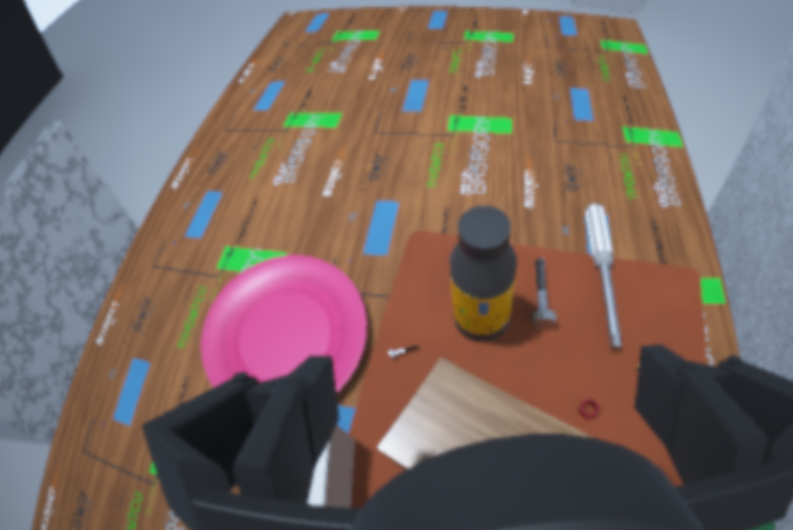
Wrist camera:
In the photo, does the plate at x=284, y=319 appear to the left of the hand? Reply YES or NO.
YES.

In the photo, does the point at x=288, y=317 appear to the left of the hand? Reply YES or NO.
YES.

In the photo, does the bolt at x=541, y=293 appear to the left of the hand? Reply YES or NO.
NO.

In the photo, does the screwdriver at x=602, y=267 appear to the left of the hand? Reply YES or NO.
NO.

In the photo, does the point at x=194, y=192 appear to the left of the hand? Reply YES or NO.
YES.

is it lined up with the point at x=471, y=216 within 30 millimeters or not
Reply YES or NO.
NO.

